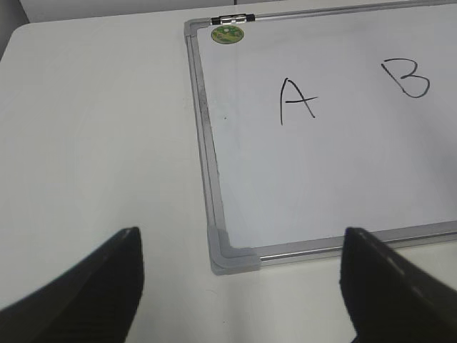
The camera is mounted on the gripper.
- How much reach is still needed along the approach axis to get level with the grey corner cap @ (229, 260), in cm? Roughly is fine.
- 19 cm more.
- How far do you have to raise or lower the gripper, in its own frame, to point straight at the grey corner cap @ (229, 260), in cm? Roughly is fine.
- It's 14 cm down in the gripper's frame.
